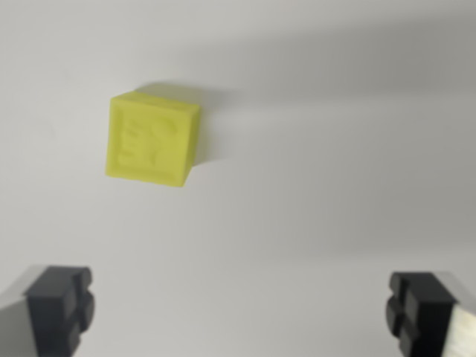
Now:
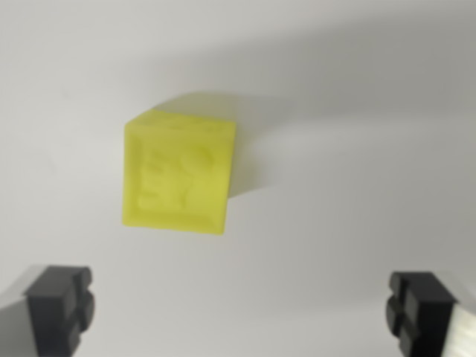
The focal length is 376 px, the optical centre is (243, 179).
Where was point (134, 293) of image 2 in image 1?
[114, 240]
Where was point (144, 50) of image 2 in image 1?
[130, 44]
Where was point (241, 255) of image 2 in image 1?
[201, 213]
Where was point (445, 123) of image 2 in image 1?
[362, 115]
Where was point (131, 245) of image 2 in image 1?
[112, 201]
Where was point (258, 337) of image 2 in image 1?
[213, 282]
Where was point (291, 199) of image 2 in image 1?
[242, 169]
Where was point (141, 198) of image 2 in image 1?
[121, 155]
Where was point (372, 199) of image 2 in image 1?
[306, 172]
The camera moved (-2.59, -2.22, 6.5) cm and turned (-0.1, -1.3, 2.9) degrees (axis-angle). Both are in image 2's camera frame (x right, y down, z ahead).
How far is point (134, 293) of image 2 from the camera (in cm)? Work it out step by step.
Same point in image 1: (114, 240)
Lens distortion: small
Without the rotation = (114, 240) rotated by (0.1, 1.3, -2.9) degrees = (127, 245)
Parallax in y = 245 - 293 = -48 px
Pixels from centre = 245 - 179 = 66 px
Depth = (focal length · move down - pixels from centre · move ahead) / parallax = (376 · (-2.22) - 66 · 6.5) / (-48) = (-834.72 - 429) / (-48) = -1263.72 / (-48) = 26.3 cm
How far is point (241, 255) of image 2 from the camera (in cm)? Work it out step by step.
Same point in image 1: (201, 213)
Lens distortion: small
Without the rotation = (201, 213) rotated by (0.1, 1.3, -2.9) degrees = (211, 214)
Parallax in y = 214 - 255 = -41 px
Pixels from centre = 214 - 179 = 35 px
Depth = (focal length · move down - pixels from centre · move ahead) / parallax = (376 · (-2.22) - 35 · 6.5) / (-41) = (-834.72 - 227.5) / (-41) = -1062.22 / (-41) = 25.9 cm
